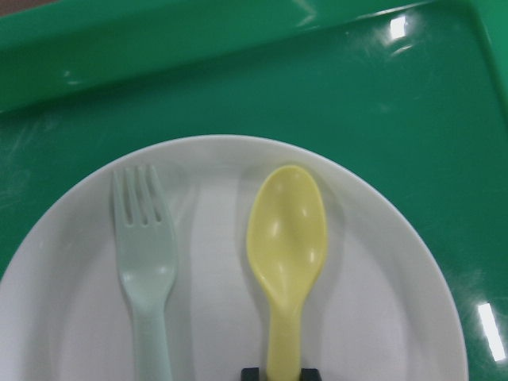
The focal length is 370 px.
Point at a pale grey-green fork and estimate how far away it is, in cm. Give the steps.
Pixel: (145, 254)
Edge pixels: (119, 276), (176, 271)
Size in the image = √((176 − 119)² + (276 − 271)²) = 57 px
Real size ≈ 2.4 cm
Depth = focal length × real size ÷ size in the image = 370 × 2.4 ÷ 57 = 15.6 cm
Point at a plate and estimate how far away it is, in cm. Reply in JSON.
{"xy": [222, 310], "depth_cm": 15.5}
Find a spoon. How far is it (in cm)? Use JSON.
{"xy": [287, 237], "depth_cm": 15.1}
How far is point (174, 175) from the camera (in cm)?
15.5
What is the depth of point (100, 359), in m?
0.155
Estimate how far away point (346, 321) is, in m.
0.154
